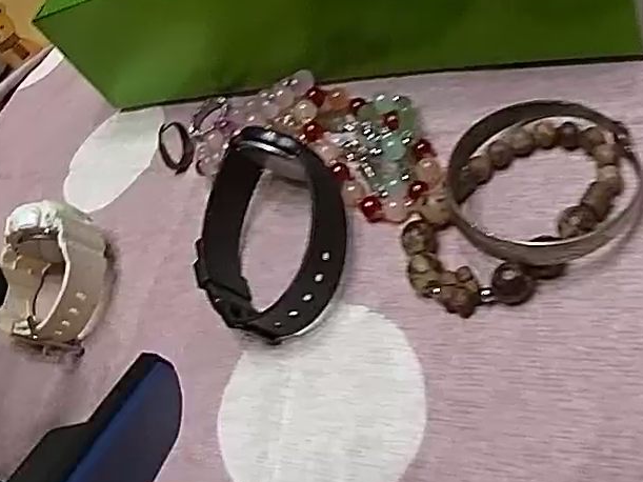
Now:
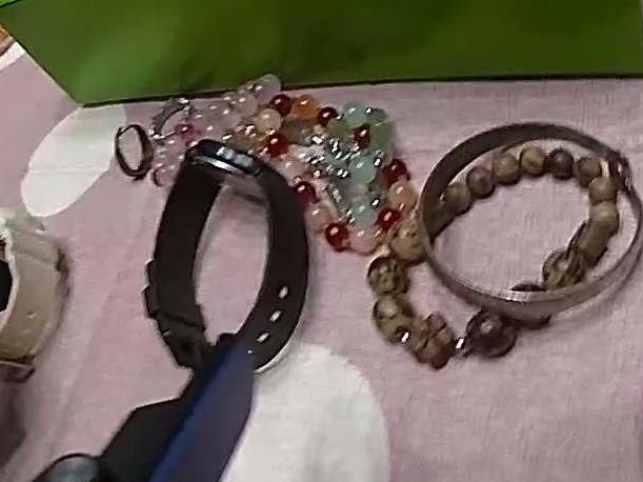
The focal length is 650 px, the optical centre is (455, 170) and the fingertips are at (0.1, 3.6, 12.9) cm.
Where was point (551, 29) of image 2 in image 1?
[554, 21]
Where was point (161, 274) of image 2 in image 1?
[210, 248]
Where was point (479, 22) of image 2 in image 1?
[488, 18]
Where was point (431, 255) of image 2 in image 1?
[459, 217]
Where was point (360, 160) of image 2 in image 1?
[390, 140]
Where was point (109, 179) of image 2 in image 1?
[152, 174]
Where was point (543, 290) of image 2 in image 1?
[559, 240]
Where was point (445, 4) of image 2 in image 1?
[457, 3]
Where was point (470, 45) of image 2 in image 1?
[482, 38]
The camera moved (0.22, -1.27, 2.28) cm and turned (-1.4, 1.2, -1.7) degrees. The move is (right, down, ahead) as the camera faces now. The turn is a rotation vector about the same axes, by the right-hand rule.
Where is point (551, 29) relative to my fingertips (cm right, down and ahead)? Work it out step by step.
Same point in image 1: (554, 21)
Lens distortion: too large to triangulate
Estimated depth ~ 18.2 cm
Right of the camera = (x - centre x) * depth / focal length = (551 - 455) * 18.2 / 650 = 2.7 cm
Down from the camera = (y - centre y) * depth / focal length = (29 - 170) * 18.2 / 650 = -3.9 cm
From the fingertips = (right, down, depth) - fingertips = (2.7, -3.9, 18.2) - (0.1, 3.6, 12.9) = (2.6, -7.5, 5.3) cm
Would closing now pinch that exact spot? no
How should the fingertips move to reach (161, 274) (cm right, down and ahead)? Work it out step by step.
Same point in image 1: (210, 248)
Lens distortion: too large to triangulate
Estimated depth ~ 18.5 cm
Right of the camera ~ -9.1 cm
Down from the camera ~ 3.2 cm
From the fingertips = (right, down, depth) - fingertips = (-9.1, 3.2, 18.5) - (0.1, 3.6, 12.9) = (-9.2, -0.4, 5.6) cm
Would closing now pinch that exact spot? no
